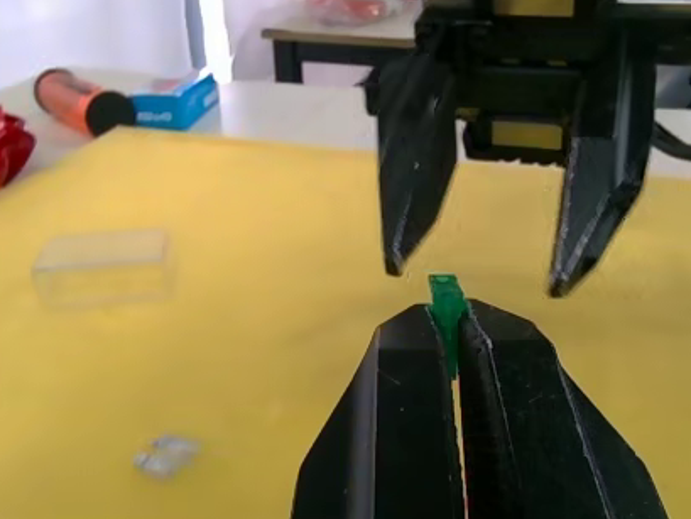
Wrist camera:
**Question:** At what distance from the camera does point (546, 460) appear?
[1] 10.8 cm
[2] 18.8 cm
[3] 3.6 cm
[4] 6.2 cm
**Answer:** 4

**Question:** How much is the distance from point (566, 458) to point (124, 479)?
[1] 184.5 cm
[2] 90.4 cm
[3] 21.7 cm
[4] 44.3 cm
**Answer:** 3

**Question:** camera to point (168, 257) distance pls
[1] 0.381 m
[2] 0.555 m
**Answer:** 1

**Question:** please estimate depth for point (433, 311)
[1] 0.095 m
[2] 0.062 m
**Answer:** 1

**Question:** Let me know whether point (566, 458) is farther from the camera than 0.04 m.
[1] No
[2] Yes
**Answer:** 2

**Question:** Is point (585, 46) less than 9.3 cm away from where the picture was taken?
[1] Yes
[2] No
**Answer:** 2

